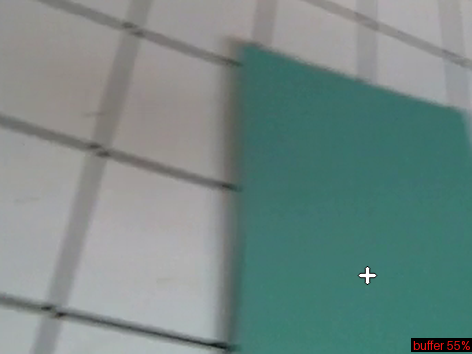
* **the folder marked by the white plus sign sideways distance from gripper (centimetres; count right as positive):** +10
